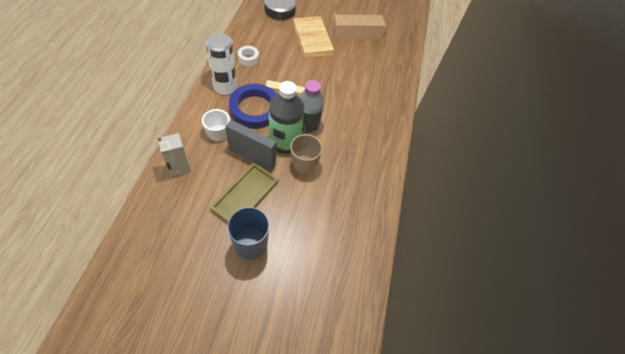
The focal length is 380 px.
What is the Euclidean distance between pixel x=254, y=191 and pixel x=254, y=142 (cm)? Approximately 10 cm.
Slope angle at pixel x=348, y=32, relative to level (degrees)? Approximately 90 deg.
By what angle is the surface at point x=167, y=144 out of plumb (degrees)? Approximately 90 deg.
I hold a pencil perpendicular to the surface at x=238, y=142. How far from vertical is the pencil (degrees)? Approximately 90 deg.
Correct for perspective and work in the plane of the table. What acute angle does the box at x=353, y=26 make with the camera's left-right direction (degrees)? Approximately 7 deg.
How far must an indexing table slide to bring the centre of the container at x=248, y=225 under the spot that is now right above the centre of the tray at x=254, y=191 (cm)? Approximately 10 cm.
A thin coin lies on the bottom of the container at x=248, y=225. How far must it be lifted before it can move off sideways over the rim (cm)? Approximately 8 cm.
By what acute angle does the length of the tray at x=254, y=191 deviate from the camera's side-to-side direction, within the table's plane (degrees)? Approximately 55 deg.
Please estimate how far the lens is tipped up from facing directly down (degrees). Approximately 31 deg.
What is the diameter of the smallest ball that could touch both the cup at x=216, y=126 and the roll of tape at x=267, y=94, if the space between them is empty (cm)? Approximately 2 cm.
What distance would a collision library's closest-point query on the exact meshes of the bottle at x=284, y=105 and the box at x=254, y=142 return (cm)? Approximately 3 cm.
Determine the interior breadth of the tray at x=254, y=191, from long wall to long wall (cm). Approximately 5 cm.
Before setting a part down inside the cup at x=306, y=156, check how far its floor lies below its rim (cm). Approximately 6 cm.
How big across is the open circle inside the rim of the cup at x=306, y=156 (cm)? Approximately 6 cm.
